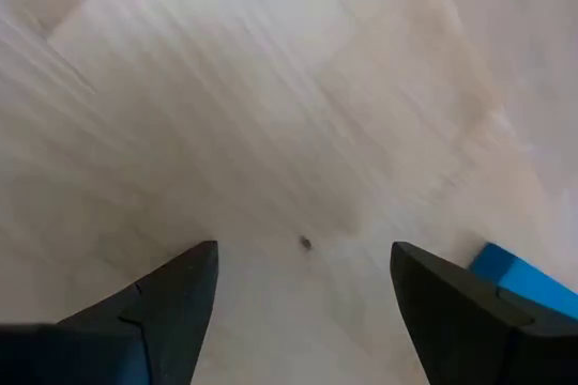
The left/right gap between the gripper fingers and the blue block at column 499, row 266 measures 7.4 cm to the right.
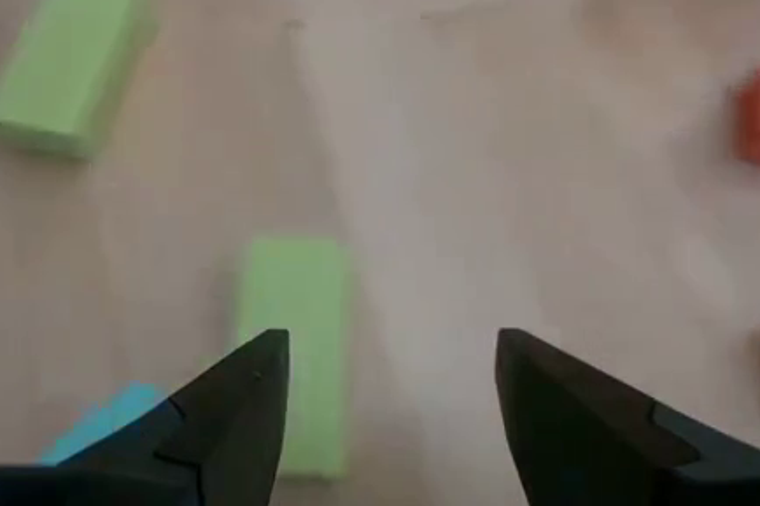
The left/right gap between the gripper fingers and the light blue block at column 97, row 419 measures 6.8 cm to the left.
